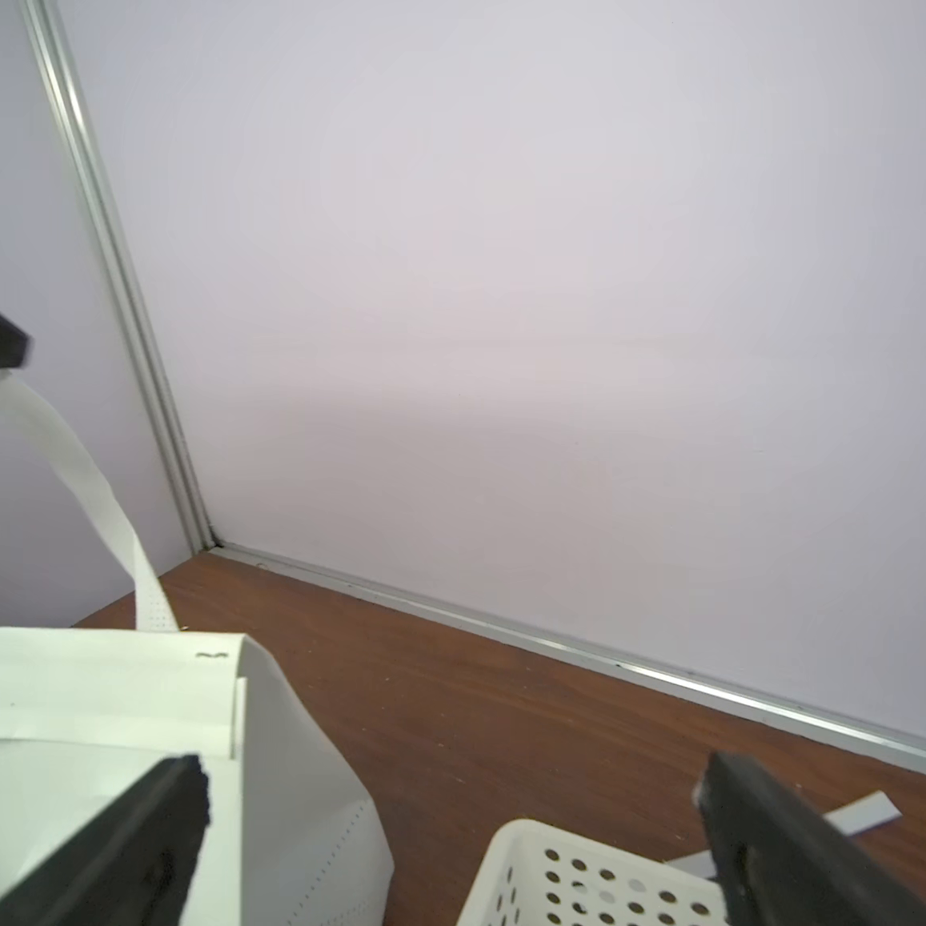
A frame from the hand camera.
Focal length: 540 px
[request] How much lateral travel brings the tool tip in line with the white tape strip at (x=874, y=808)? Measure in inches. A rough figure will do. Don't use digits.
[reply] twelve inches to the right
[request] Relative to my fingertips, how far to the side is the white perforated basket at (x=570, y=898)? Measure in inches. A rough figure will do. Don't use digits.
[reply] three inches to the right
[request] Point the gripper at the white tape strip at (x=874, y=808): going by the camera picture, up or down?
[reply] down
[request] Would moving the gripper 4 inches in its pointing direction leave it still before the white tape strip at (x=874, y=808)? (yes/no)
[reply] yes
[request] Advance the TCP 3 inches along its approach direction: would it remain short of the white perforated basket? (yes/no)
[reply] yes
